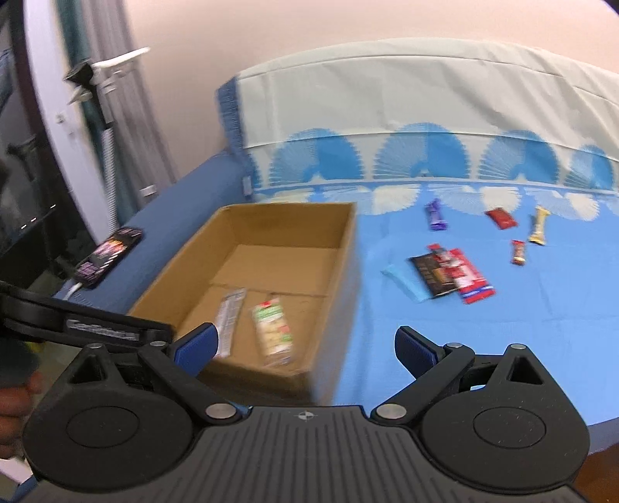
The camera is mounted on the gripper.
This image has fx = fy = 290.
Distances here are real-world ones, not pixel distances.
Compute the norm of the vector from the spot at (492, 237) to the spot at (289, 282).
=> 17.1 inches
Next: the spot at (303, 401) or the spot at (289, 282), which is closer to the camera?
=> the spot at (303, 401)
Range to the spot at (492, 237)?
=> 20.7 inches
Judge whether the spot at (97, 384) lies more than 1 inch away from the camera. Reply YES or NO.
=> YES
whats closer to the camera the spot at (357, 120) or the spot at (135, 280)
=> the spot at (135, 280)
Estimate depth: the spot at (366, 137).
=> 27.4 inches
